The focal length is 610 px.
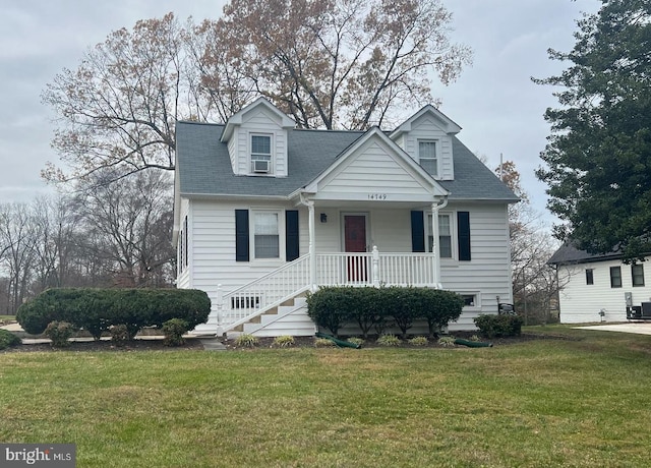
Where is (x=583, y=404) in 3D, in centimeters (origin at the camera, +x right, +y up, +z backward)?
(325, -215, -772)

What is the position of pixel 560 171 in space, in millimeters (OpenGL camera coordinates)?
(5037, 1338, -13102)

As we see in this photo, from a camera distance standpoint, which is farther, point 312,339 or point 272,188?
point 272,188

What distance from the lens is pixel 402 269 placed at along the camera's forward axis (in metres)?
15.8

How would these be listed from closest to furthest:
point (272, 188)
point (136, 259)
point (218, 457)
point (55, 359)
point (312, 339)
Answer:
point (218, 457), point (55, 359), point (312, 339), point (272, 188), point (136, 259)

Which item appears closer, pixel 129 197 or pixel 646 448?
pixel 646 448

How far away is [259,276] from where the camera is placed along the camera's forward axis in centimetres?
1625

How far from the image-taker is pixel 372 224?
17.3 meters

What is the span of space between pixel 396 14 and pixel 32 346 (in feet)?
78.1

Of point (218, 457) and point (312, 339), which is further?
point (312, 339)

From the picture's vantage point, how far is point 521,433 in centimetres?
641

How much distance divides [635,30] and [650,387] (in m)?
6.91

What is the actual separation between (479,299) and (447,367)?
7707 millimetres

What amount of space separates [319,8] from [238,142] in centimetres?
1452

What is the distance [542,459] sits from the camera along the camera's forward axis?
5.63m

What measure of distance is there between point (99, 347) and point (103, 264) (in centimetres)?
2617

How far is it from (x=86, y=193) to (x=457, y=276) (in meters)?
20.0

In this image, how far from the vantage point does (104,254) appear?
120ft

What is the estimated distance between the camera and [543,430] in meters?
6.53

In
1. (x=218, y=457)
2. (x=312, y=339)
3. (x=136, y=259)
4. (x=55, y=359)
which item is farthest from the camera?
(x=136, y=259)

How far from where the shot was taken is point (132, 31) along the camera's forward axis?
2830 cm

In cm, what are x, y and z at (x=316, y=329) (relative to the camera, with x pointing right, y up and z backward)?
(-21, -229, -1472)

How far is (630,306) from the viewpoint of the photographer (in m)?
27.7
